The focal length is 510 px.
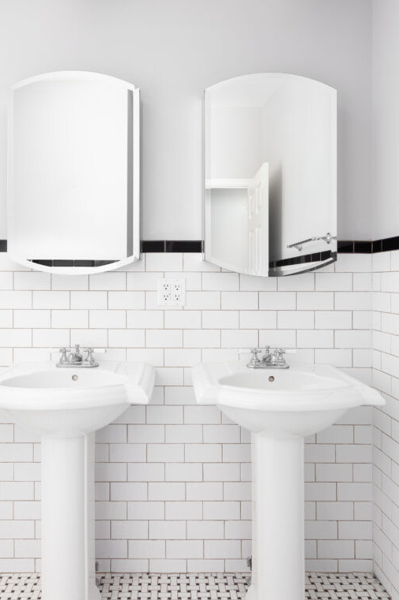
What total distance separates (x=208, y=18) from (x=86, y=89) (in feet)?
2.04

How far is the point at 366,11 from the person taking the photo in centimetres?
220

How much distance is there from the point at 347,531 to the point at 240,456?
0.56 m

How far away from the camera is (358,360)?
2.28 m

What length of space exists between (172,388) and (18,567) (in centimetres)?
102

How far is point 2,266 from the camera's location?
220 centimetres

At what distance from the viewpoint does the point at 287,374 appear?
6.85ft

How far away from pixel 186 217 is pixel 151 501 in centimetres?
124

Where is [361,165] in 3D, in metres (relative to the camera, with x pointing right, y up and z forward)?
(0.71, 0.59, 2.24)

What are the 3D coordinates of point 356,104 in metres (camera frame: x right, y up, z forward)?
(0.68, 0.85, 2.22)

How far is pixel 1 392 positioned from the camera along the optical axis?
1671 millimetres

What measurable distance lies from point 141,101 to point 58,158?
0.44 m

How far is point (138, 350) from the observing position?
7.31 ft

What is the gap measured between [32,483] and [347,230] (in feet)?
5.76

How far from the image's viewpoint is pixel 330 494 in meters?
2.30

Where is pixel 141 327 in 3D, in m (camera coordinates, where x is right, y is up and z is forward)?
(-0.25, -0.12, 2.22)

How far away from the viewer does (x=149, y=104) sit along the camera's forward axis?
2178 millimetres

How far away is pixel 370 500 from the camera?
7.58 ft
